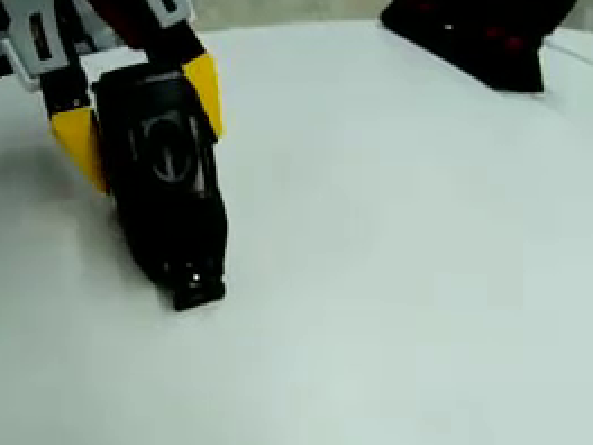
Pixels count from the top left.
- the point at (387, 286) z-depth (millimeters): 223
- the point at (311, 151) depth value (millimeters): 313
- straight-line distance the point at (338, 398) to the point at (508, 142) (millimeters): 264
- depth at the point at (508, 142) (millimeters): 348
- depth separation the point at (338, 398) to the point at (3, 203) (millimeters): 83
